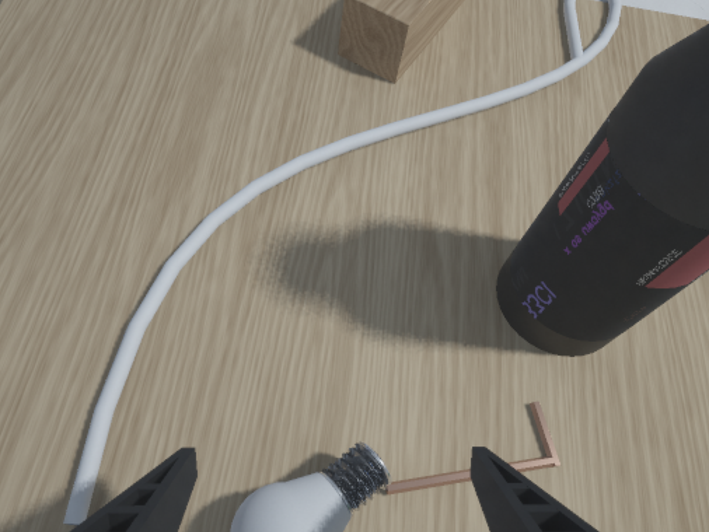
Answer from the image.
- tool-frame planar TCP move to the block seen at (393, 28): 1.1 in right; 5.3 in up
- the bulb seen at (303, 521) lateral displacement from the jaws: 0.3 in left
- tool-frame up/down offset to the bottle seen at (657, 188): 2.7 in up
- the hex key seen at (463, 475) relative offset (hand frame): 1.7 in right; 1.0 in down; 1.5 in forward
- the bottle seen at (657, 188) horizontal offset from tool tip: 3.2 in right
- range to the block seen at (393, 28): 9.6 in
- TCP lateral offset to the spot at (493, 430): 2.3 in right
